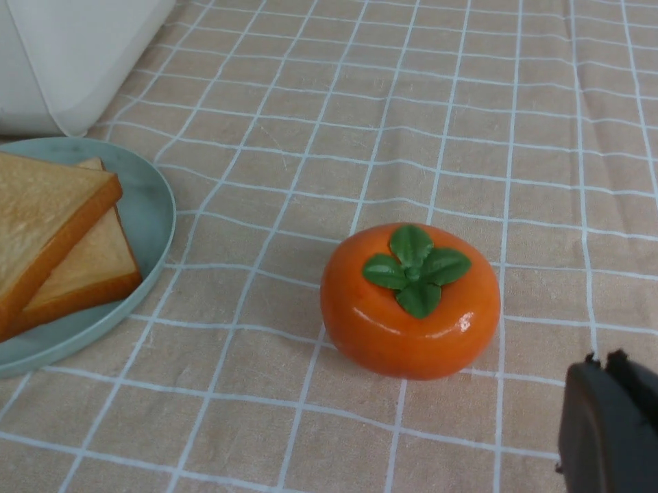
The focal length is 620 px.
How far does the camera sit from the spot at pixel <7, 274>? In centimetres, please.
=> 32.5 cm
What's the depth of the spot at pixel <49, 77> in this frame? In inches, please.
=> 15.8 in
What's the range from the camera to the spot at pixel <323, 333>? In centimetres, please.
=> 33.4 cm
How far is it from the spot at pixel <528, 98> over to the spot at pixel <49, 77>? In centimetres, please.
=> 33.8 cm
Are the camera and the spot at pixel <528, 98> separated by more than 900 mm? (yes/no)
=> no
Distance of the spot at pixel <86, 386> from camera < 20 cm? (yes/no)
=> no
